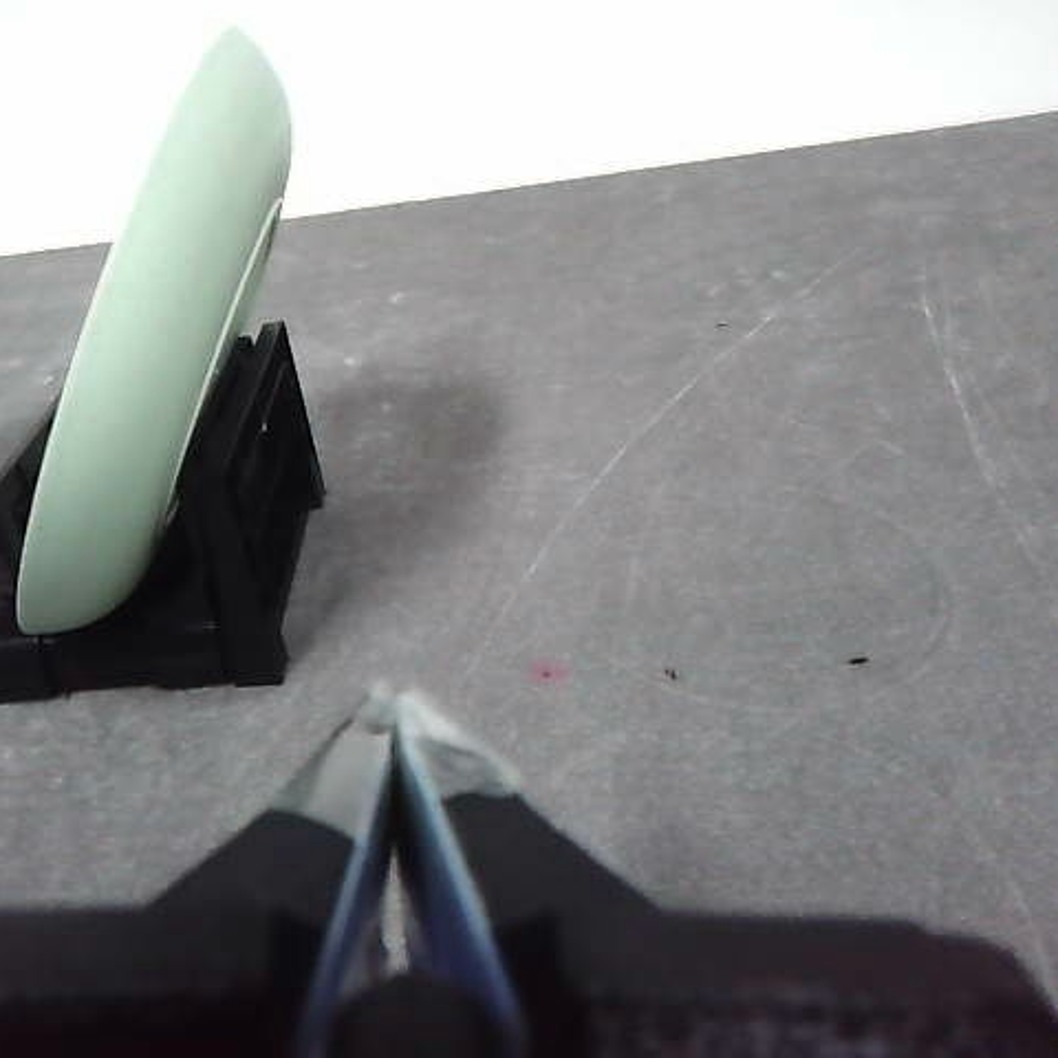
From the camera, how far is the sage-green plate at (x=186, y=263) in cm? 24.1 cm
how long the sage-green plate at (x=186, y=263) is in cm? 17.3 cm
